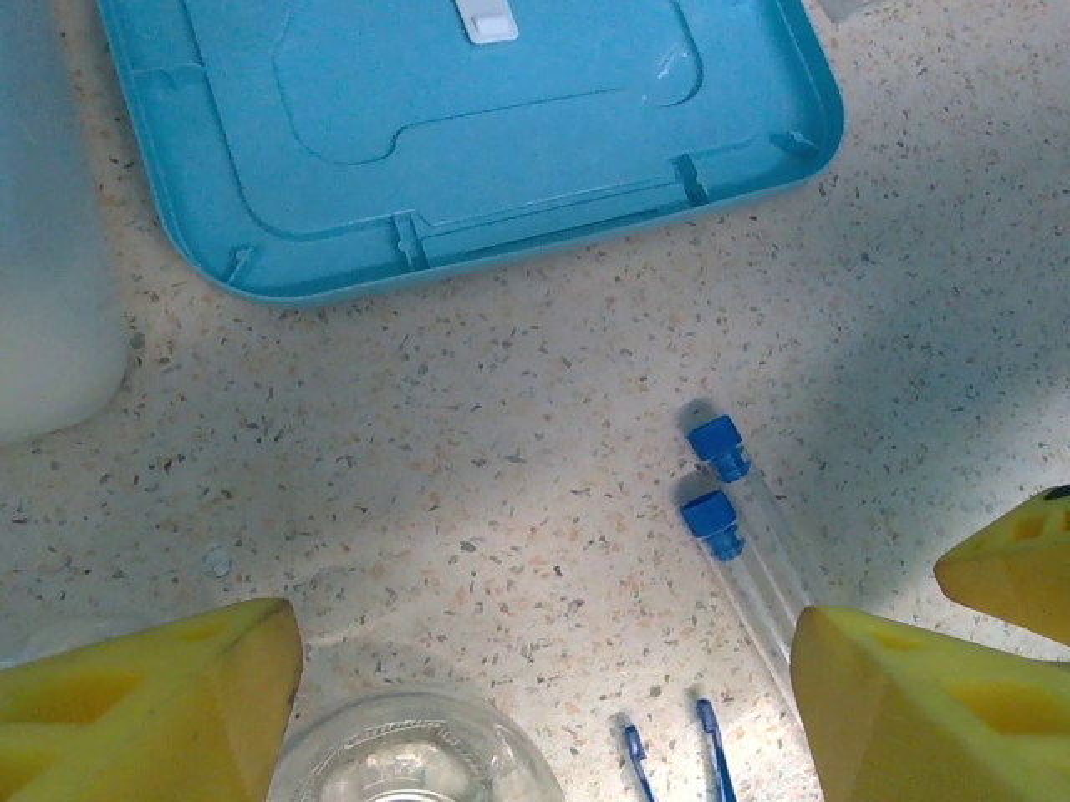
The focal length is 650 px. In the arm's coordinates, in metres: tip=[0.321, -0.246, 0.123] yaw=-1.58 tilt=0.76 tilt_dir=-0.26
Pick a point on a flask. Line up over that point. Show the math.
Flask: pixel (410, 761)
Where the gripper would land: (463, 601)
Gap right in the image ≈ -0.014 m
Gap up in the image ≈ -0.044 m
Image right, in the arm's axes = (cos(yaw), sin(yaw)) = (cos(-1.58), sin(-1.58)) = (-0.009, -1.000)
Image up, in the arm's axes = (-sin(yaw), cos(yaw)) = (1.000, -0.009)
Move = gap right × image right + gap up × image up = -0.014 × (-0.009, -1.000) + (-0.044) × (1.000, -0.009) = (-0.044, 0.014) m
New position = tip + move = (0.321, -0.246) + (-0.044, 0.014) = (0.277, -0.232) m
Length of the move = √((-0.044)² + 0.014²) = 0.046 m
Lined up before moving (within 0.02 m)? 0.046 ≥ 0.02, so no
